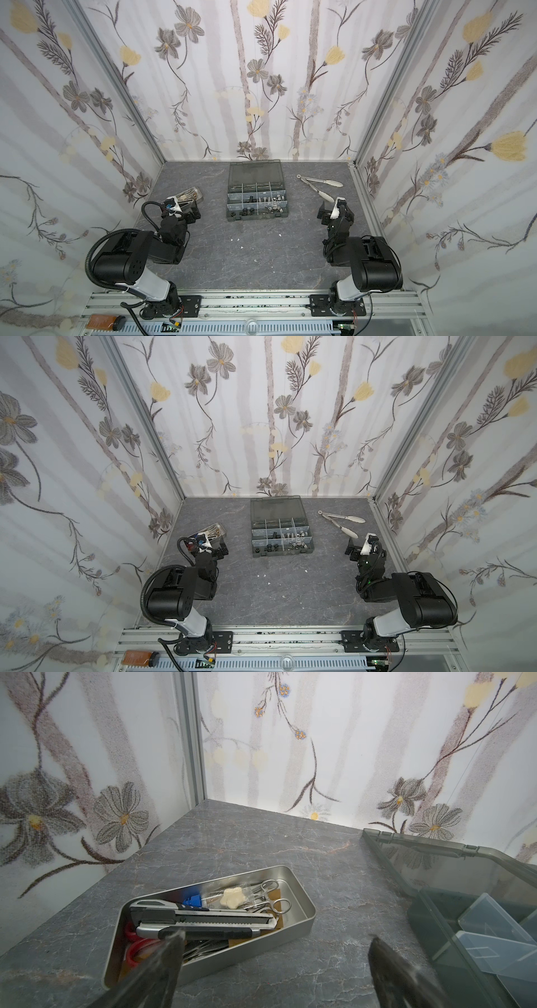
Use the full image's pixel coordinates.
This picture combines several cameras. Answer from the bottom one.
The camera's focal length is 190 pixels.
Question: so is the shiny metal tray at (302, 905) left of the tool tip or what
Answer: No.

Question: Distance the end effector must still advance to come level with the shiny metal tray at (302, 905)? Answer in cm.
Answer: Approx. 11.9 cm.

